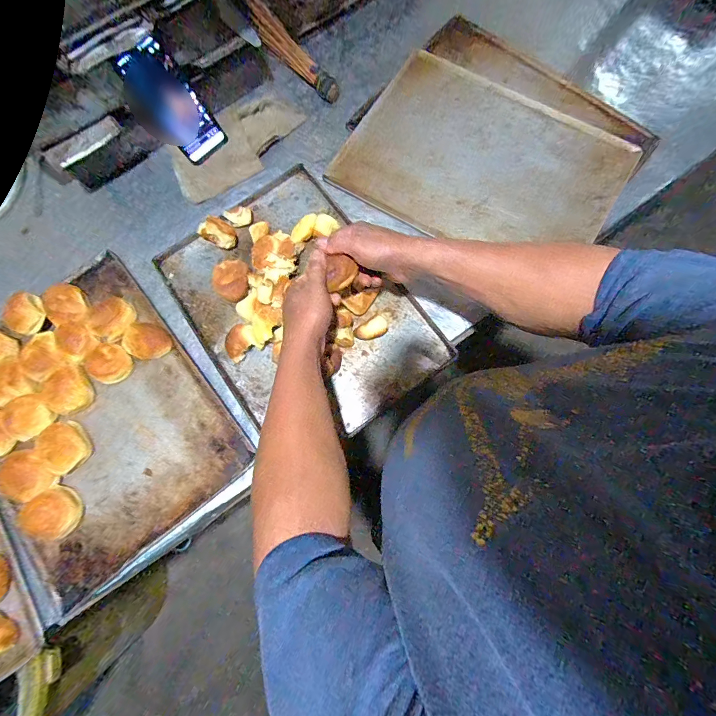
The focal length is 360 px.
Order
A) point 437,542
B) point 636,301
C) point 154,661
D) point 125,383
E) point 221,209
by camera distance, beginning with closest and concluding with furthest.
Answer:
point 437,542, point 636,301, point 125,383, point 221,209, point 154,661

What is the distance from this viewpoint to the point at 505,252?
1.320ft

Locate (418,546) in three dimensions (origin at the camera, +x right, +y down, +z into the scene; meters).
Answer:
(0.040, 0.125, 0.236)

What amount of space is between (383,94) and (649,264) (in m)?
0.582

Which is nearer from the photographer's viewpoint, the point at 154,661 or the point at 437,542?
the point at 437,542

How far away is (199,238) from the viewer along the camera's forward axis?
62.1 centimetres

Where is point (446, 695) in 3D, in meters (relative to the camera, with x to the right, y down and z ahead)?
(0.037, 0.140, 0.148)

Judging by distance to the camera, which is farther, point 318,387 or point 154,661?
point 154,661

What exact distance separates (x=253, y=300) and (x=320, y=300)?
0.632 ft

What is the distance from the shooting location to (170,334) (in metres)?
0.580

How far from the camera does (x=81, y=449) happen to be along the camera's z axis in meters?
0.521

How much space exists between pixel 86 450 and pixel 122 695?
1.057 metres

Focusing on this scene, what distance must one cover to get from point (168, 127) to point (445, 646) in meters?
0.747

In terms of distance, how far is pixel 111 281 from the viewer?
611 mm

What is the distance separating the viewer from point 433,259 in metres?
0.427

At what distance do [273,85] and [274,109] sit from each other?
0.238 feet

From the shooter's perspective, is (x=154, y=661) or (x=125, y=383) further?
(x=154, y=661)

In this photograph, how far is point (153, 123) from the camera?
569mm

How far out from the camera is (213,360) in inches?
22.44

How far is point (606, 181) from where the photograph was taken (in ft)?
2.057

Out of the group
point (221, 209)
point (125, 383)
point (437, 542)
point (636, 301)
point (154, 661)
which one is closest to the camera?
point (437, 542)

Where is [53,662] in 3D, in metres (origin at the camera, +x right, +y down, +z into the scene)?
(-0.686, 0.686, 0.805)

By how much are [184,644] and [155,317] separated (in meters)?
1.243
